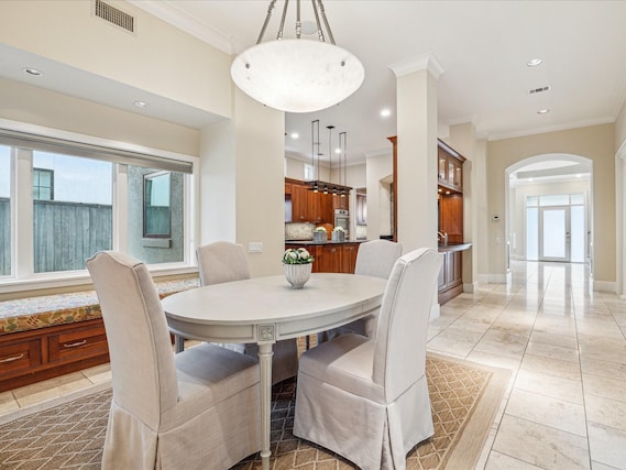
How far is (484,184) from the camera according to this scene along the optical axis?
21.7ft

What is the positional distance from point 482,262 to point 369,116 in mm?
3907

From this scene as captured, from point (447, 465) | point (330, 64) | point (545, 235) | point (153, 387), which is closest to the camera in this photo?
point (153, 387)

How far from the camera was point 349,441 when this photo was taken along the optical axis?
1.57 m

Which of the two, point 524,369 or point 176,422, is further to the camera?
point 524,369

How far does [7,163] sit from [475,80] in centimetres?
534

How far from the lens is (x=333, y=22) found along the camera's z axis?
123 inches

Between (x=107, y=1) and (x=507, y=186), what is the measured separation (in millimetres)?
7303

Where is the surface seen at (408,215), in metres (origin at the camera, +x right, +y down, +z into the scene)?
(1.18, -0.24, 3.96)

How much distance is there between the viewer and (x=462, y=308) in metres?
4.69

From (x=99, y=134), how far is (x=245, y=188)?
4.99ft

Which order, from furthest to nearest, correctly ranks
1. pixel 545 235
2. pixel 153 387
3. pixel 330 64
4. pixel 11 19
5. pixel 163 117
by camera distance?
pixel 545 235
pixel 163 117
pixel 11 19
pixel 330 64
pixel 153 387

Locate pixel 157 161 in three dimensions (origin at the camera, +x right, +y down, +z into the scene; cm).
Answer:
(-177, -84, 370)

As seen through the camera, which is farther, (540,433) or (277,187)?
(277,187)

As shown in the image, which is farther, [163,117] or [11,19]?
[163,117]

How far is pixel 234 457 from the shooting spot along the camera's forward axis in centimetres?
153

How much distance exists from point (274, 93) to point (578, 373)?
3157 mm

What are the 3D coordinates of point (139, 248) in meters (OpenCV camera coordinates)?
(-2.07, 0.16, 3.86)

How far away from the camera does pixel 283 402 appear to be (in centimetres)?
217

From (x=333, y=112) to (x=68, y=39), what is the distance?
12.6 ft

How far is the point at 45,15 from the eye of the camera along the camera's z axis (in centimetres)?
236

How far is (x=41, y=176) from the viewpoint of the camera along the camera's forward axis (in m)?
3.11

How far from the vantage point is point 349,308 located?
170 centimetres
